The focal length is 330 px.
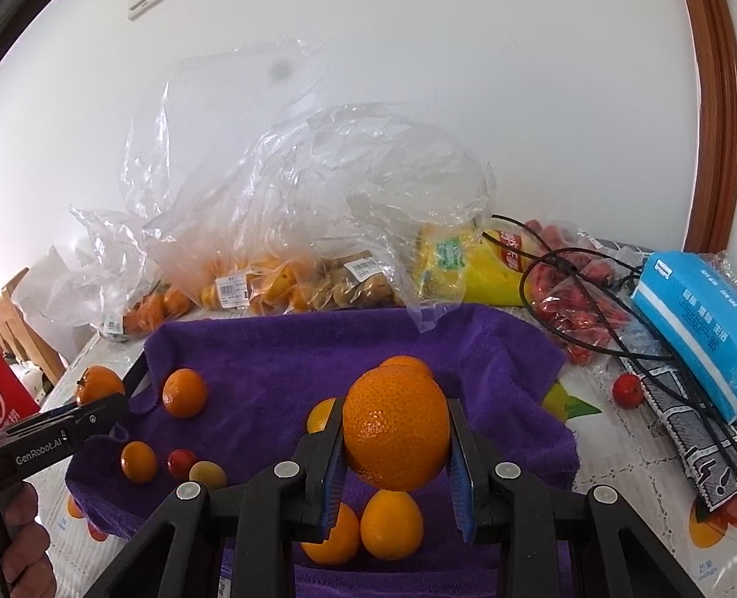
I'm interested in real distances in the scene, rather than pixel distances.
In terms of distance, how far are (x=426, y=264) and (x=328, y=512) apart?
0.851 feet

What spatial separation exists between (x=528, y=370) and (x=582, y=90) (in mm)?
351

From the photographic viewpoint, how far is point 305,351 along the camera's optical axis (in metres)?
0.288

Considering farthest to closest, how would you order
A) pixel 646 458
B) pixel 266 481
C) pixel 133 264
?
pixel 133 264, pixel 646 458, pixel 266 481

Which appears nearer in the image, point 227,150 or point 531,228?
point 531,228

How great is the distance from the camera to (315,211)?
276mm

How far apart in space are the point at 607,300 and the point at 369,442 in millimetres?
263

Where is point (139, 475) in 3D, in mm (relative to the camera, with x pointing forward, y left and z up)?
(172, 172, -123)

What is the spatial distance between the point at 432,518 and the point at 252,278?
0.291m

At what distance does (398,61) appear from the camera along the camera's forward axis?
0.309 meters

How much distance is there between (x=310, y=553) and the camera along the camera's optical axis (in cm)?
12.7

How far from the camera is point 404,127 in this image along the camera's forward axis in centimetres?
18.0

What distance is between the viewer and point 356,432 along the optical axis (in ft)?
0.294

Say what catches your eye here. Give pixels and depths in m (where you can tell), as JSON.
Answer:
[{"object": "loose tomato", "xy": [627, 389], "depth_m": 0.178}, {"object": "red cherry tomato", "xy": [181, 461], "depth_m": 0.180}, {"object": "towel", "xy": [253, 388], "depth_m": 0.262}, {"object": "blue tissue pack", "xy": [706, 324]}]

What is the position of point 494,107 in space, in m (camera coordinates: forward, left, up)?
(0.321, -0.142, 0.230)

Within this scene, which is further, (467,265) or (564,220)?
(564,220)

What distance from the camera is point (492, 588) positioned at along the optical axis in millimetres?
90

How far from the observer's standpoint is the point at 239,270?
1.128 ft
